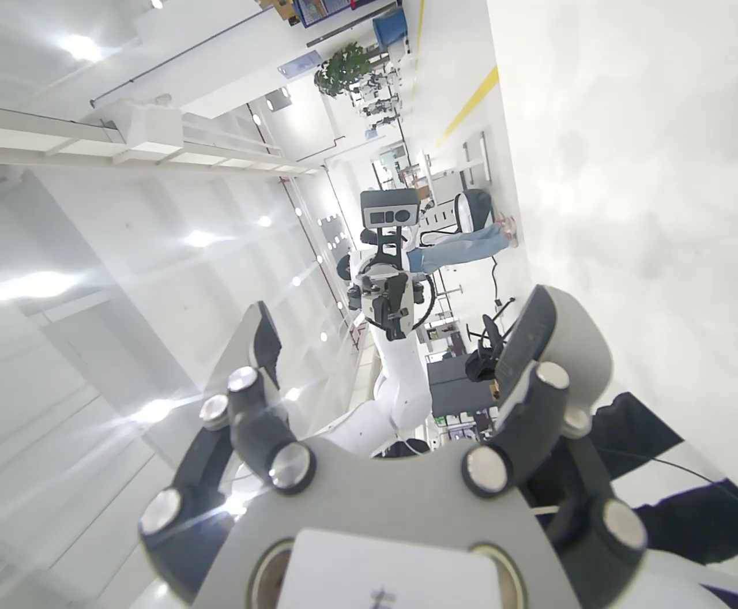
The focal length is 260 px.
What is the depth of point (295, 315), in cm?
535.5
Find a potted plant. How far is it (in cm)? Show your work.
Position in the image: (349, 64)
Endpoints: (319, 88), (367, 51)
Apparent span = sqrt((367 - 319)^2 + (88 - 51)^2) = 61 px
Real span ≈ 99.5 cm
Depth = focal length * real span / apparent span = 260 * 99.5 / 61 = 424.1 cm
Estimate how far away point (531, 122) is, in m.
0.347
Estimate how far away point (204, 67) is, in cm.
362.3
